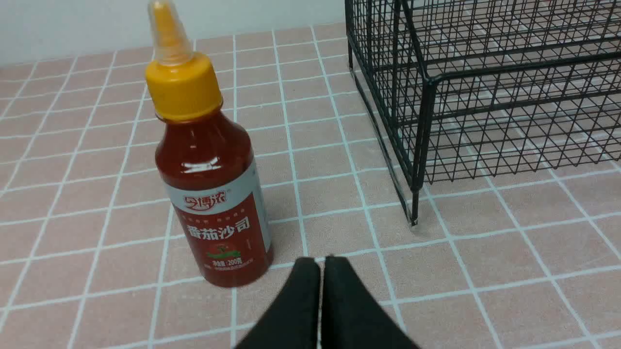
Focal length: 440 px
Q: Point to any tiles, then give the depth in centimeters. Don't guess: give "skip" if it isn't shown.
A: <73, 203>, 35.1 centimeters
